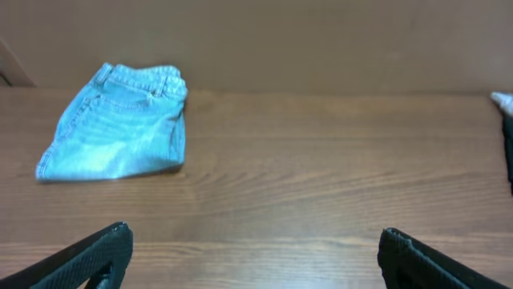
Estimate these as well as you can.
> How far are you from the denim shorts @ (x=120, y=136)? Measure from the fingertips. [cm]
44
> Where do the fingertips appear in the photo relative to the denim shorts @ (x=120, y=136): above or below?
below
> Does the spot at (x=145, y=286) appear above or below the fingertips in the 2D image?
below
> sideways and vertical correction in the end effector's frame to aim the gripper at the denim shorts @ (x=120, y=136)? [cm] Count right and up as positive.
[-25, -12]
